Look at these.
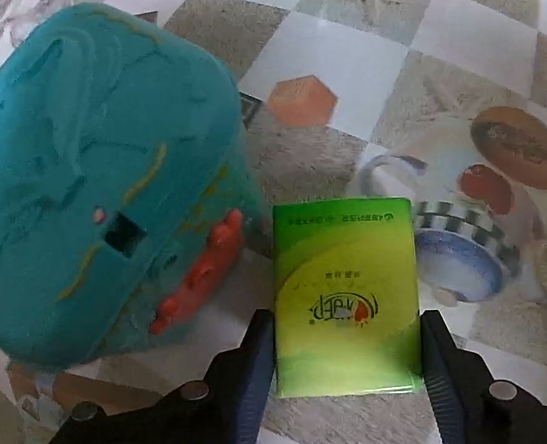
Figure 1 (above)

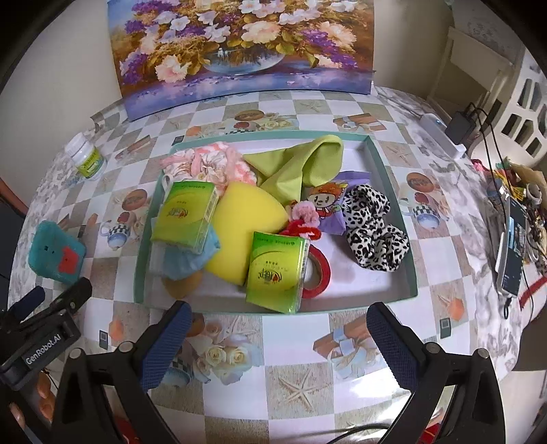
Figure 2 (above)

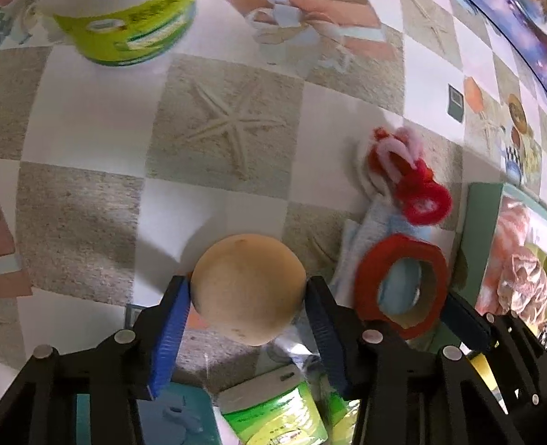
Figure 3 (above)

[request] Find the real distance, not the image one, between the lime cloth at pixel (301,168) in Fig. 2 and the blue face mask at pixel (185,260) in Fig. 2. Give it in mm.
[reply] The distance is about 142mm.
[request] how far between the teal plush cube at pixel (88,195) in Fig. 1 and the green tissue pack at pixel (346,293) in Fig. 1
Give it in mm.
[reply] Around 78mm.
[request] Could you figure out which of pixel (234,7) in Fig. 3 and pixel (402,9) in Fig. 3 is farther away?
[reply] Probably pixel (402,9) in Fig. 3.
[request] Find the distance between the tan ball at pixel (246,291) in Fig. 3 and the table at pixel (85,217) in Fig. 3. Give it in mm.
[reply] About 79mm apart.
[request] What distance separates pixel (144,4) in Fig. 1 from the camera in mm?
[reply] Roughly 199mm from the viewpoint.
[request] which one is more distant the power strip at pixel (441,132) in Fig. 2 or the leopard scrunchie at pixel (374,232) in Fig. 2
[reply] It's the power strip.
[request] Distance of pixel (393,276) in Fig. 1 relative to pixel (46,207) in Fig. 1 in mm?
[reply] 95mm
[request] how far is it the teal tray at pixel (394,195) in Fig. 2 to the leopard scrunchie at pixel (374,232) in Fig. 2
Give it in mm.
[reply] My estimate is 58mm.
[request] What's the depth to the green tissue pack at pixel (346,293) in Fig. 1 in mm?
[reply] Maybe 111mm.
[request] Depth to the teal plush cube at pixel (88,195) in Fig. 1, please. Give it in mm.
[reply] Roughly 64mm.
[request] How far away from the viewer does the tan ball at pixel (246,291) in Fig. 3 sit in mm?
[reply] Depth: 114mm.
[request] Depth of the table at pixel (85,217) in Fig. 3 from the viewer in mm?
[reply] Somewhere near 106mm.
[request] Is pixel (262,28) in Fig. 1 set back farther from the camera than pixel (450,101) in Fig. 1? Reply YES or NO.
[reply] YES
